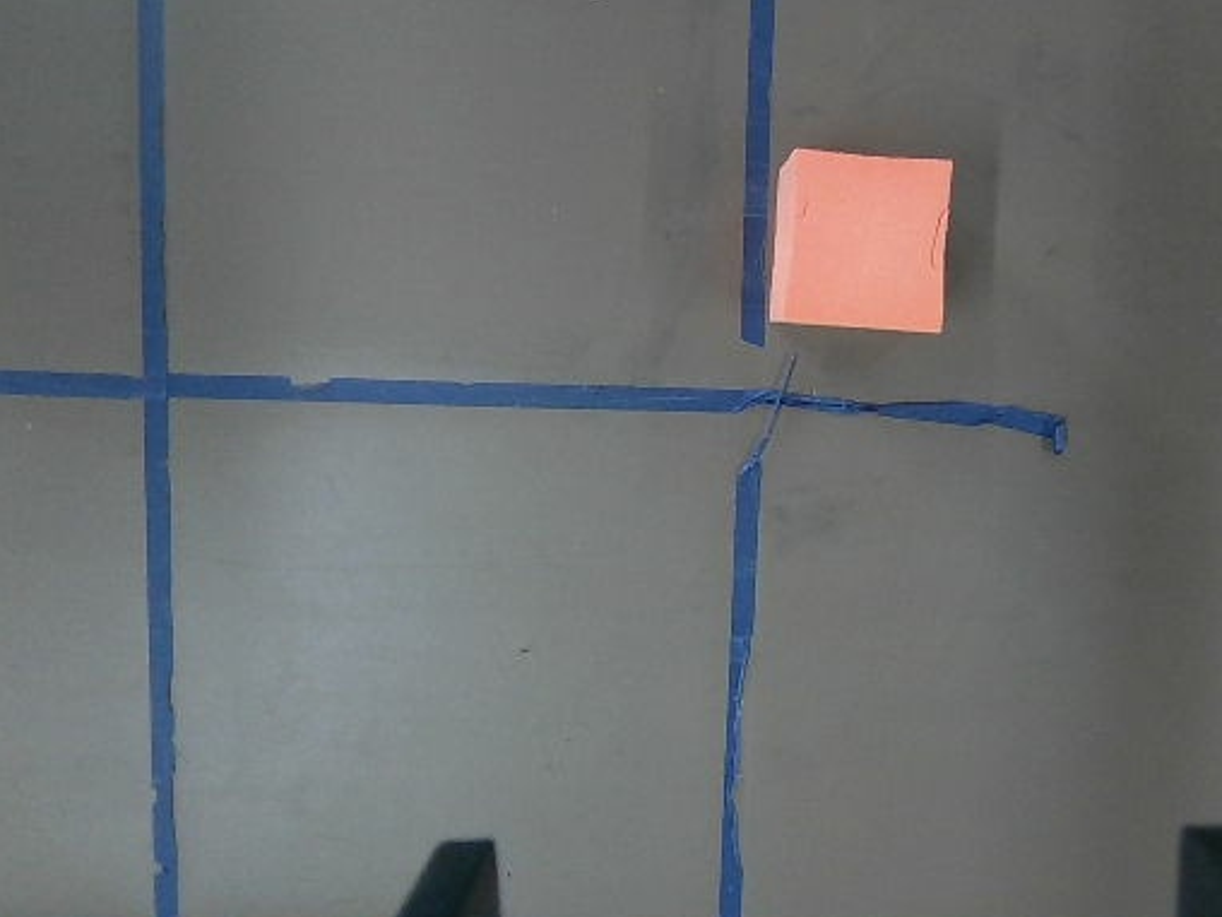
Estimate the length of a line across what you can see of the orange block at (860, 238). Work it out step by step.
Real size ≈ 6.1 cm
Opposite edges: (855, 325), (866, 157)
Size in the image = √((866 − 855)² + (325 − 157)²) = 168 px
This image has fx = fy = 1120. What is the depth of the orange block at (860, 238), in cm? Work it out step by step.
Depth = focal length × real size ÷ size in the image = 1120 × 6.1 ÷ 168 = 40.7 cm
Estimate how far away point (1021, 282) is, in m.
0.468
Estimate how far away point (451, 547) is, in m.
0.469
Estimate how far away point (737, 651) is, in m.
0.480
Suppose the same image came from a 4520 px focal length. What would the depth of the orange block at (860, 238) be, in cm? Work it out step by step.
Depth = focal length × real size ÷ size in the image = 4520 × 6.1 ÷ 168 = 164.1 cm
